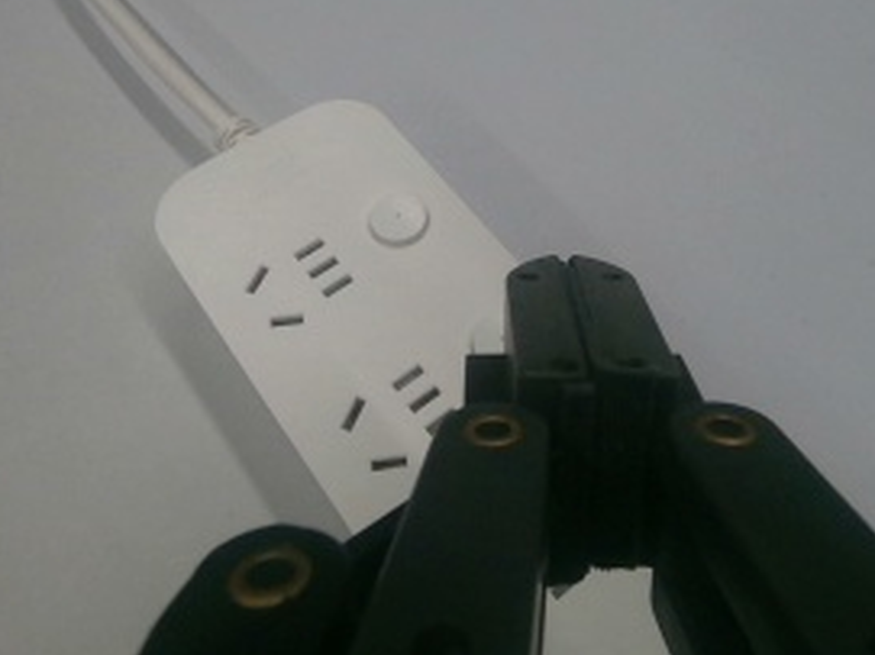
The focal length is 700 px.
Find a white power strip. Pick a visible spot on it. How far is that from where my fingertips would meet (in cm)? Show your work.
Where the fingertips would meet: at (542, 311), depth: about 11.2 cm
White power strip: at (343, 262), depth: about 17.1 cm
Ahead = object depth - fingertip depth = 17.1 - 11.2 = 5.9 cm
Right of the fingertips: about -4.3 cm
Down from the fingertips: about -0.8 cm
Distance = sqrt(ahead^2 + right^2 + down^2) = sqrt(5.9^2 + (-4.3)^2 + (-0.8)^2) = 7.3 cm
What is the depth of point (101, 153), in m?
0.220
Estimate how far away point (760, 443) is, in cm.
6.9
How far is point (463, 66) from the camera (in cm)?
24.4
